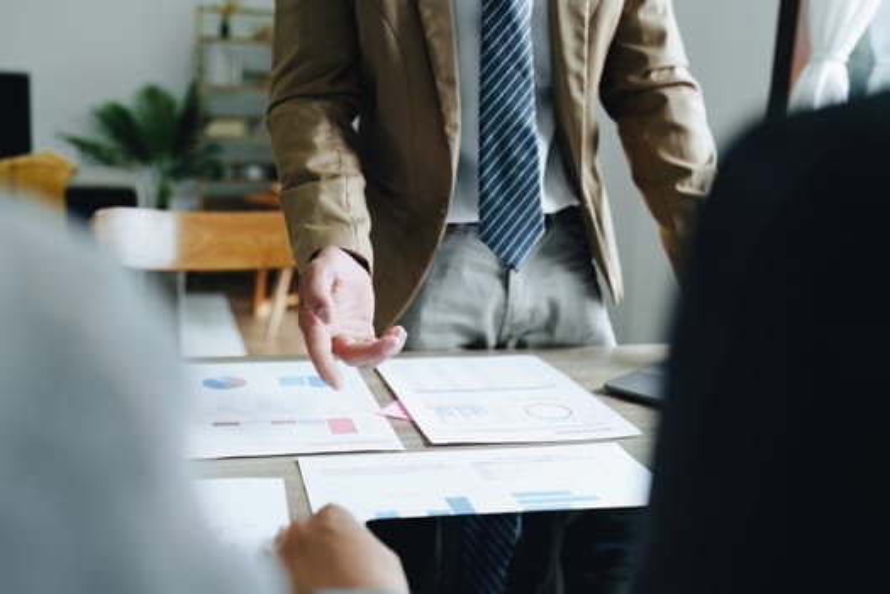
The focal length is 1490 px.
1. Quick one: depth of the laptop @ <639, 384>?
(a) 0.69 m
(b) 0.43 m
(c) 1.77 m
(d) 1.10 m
c
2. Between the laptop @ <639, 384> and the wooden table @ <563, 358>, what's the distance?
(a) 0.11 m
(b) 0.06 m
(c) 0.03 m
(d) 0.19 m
d
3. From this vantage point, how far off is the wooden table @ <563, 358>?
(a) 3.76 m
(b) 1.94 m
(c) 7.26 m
b
